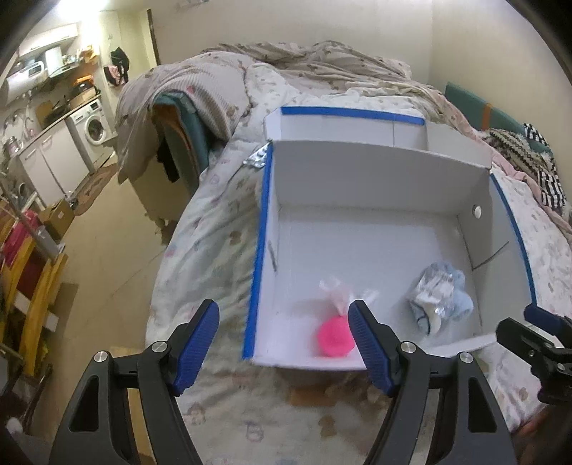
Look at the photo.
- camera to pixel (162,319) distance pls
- About 272 mm
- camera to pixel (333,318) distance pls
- About 234 mm
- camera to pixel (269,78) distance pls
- About 767 mm
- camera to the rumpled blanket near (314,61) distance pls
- About 1016 mm
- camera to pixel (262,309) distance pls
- About 180 mm
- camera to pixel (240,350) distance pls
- About 237 mm
